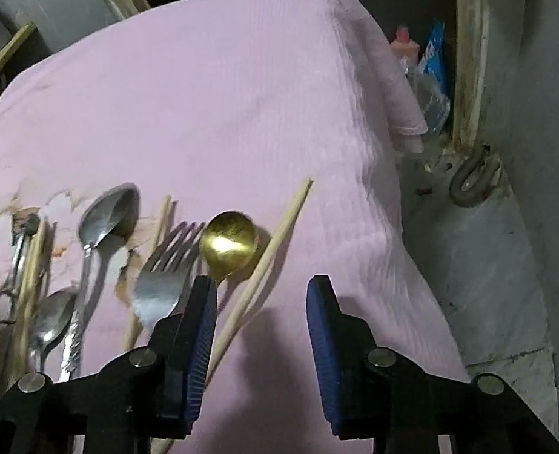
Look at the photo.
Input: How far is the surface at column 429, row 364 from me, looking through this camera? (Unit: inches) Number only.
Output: 5.5
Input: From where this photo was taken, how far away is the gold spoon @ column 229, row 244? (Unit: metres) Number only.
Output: 0.163
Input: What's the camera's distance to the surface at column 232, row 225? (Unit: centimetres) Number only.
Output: 16.5
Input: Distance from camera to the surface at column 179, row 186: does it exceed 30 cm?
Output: No
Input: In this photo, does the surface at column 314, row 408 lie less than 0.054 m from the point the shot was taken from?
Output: No
